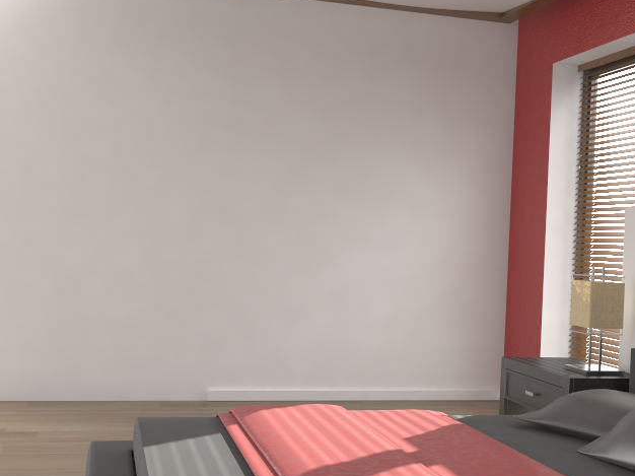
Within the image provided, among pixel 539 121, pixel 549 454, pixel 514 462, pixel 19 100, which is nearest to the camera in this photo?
pixel 514 462

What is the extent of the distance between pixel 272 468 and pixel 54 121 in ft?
10.7

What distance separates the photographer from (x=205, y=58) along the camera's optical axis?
211 inches

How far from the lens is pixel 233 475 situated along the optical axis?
2.51m

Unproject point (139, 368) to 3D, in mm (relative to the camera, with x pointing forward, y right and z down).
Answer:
(5277, -1031, 759)

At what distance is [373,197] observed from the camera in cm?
560

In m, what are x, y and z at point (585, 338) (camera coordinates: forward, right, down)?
(5.14, 1.55, 0.58)

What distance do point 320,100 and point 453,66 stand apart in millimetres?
915

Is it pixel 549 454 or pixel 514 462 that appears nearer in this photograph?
pixel 514 462

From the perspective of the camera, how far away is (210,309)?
5369mm

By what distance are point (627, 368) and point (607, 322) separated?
0.34 meters

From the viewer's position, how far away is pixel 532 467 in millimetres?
2548

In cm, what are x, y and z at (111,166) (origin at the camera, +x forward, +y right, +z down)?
(523, -119, -41)

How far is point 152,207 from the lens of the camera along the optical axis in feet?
17.4

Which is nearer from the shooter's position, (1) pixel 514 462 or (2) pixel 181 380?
(1) pixel 514 462

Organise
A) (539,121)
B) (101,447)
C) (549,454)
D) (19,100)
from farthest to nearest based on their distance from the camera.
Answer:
(539,121) → (19,100) → (101,447) → (549,454)

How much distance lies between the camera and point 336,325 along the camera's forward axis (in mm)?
5543

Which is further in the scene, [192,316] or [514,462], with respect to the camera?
[192,316]

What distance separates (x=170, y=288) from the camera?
5314mm

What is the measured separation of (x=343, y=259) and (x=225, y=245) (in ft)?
2.40

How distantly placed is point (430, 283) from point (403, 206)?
521mm

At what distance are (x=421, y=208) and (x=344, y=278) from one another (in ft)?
2.19

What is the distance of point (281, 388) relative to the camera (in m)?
5.47
